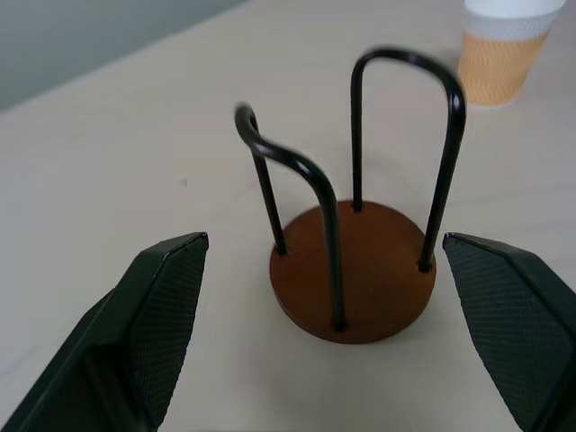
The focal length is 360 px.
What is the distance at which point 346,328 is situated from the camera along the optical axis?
0.19m

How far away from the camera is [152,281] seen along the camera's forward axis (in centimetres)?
6.8

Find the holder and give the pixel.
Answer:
(356,274)

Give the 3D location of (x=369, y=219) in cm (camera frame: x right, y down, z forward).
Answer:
(5.6, 0.1, 24.3)

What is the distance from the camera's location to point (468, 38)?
0.984ft

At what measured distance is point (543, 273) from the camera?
0.233 feet

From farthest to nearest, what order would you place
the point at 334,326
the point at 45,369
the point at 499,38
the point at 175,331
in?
the point at 499,38, the point at 334,326, the point at 175,331, the point at 45,369

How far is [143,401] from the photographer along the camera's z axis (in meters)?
0.07

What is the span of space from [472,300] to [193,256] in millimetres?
73

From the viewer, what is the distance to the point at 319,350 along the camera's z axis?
0.19 metres

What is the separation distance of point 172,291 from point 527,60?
0.35 m

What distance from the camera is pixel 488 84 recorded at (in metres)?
0.32

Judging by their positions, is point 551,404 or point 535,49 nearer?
point 551,404

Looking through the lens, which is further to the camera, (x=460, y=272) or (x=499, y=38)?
(x=499, y=38)

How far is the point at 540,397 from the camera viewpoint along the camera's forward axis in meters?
0.07

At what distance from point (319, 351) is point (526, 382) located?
13.1cm

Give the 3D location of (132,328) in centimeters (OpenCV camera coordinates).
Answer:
(-2.7, 1.9, 6.1)

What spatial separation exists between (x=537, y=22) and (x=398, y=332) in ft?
0.89
